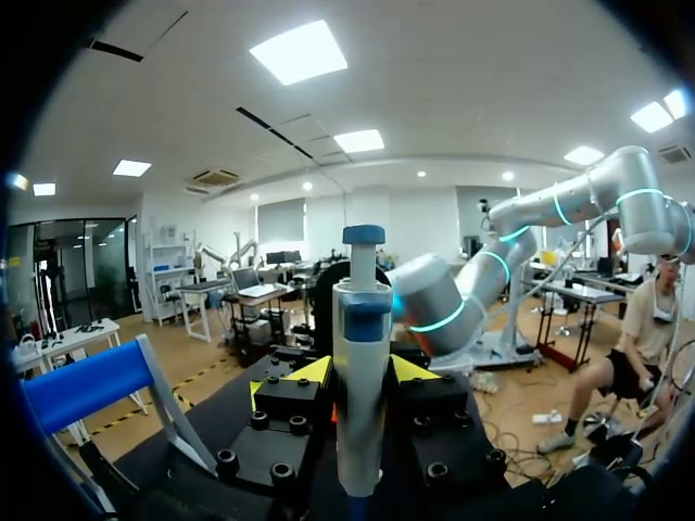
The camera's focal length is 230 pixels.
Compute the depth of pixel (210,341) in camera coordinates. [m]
I'd say 2.585m.
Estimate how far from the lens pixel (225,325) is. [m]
Approximately 3.303m.
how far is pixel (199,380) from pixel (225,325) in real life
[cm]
About 180.3cm apart.
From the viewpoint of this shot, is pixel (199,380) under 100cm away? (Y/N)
N
